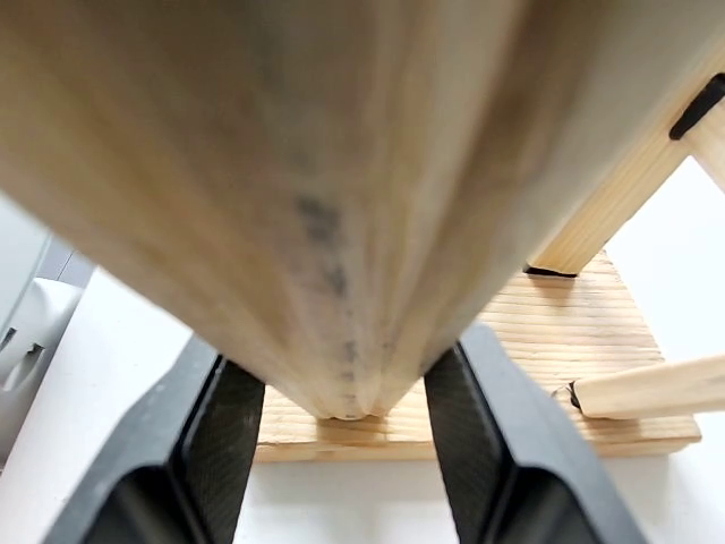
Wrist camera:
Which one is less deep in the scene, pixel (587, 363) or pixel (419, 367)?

pixel (419, 367)

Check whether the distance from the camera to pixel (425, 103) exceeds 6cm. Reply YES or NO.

NO

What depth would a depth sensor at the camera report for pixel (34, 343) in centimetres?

18.7cm

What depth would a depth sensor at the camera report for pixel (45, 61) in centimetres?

2.8cm

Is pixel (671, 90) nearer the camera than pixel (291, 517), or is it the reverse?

pixel (671, 90)

